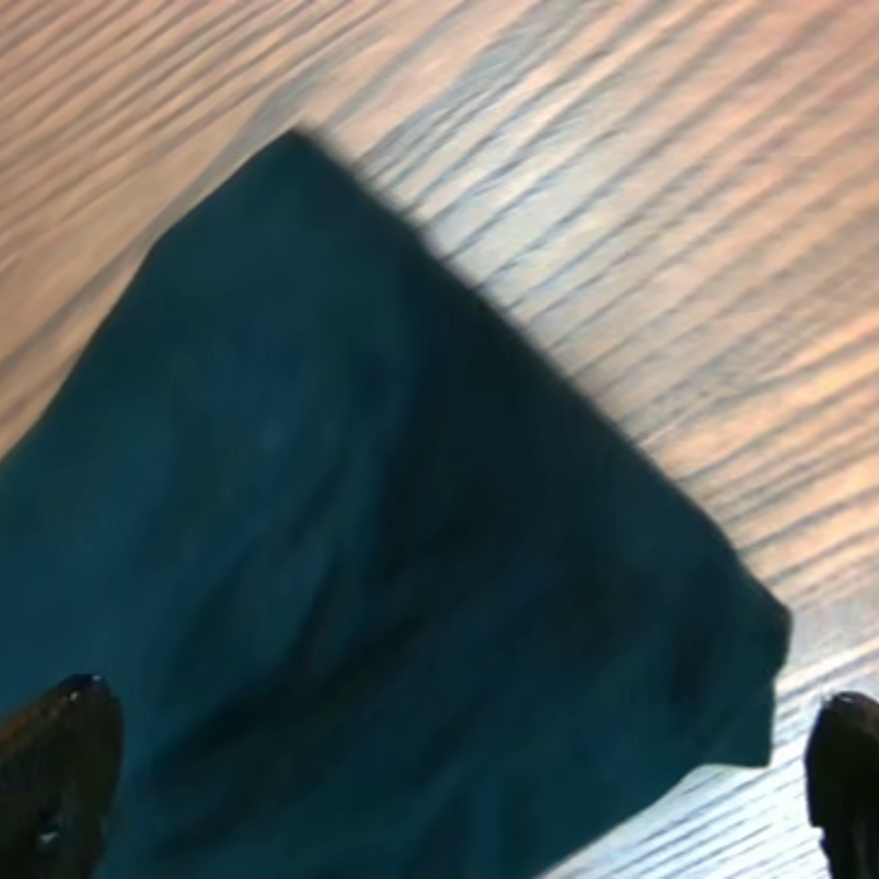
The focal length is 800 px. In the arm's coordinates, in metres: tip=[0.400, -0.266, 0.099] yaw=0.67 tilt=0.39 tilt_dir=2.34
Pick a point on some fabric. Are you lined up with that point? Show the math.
Fabric: pixel (318, 526)
Going straight down, the gripper lands at: (486, 548)
Offset right in the picture ≈ -0.042 m
Offset up in the picture ≈ 0.005 m
Picture right, in the arm's axes = (cos(yaw), sin(yaw)) = (cos(0.67), sin(0.67)) = (0.784, 0.621)
Picture up, in the arm's axes = (-sin(yaw), cos(yaw)) = (-0.621, 0.784)
Move = offset right × picture right + offset up × picture up = -0.042 × (0.784, 0.621) + 0.005 × (-0.621, 0.784) = (-0.036, -0.022) m
New position = tip + move = (0.400, -0.266) + (-0.036, -0.022) = (0.364, -0.288) m
Distance to move = √((-0.036)² + (-0.022)²) = 0.042 m
Lined up (within 0.02 m)? 0.042 ≥ 0.02, so no
